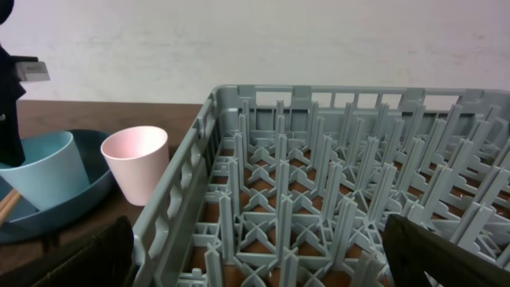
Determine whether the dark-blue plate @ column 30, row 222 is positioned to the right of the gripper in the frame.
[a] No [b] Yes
a
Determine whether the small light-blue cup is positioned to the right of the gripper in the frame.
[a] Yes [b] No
b
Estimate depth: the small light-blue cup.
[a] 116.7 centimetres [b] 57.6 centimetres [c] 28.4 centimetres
c
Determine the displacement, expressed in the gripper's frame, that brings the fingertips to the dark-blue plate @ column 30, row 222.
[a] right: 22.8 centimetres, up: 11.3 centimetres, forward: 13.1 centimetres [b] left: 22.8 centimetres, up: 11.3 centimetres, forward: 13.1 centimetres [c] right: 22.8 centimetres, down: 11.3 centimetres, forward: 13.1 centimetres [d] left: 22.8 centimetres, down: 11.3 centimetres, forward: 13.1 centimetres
d
